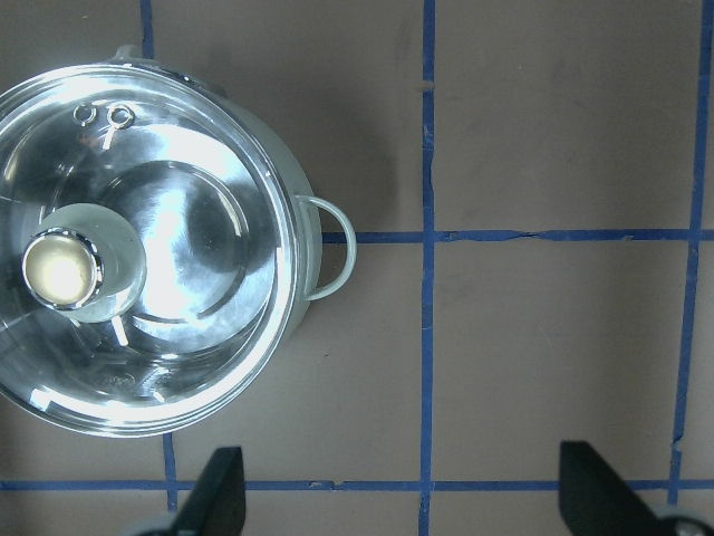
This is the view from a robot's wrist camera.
Prompt: Find the depth of point 137,113. (Unit: millimetres)
Response: ~363 mm

Prompt: How far away from the viewer does point 558,237 sit (millimetres)?
Response: ~454 mm

Prompt: Estimate the distance between the camera and point 15,267. (Unit: millimetres)
Response: ~368 mm

Prompt: Estimate the real-world distance between point 558,237 and point 694,25. (Unit: millimetres)
Response: ~208 mm

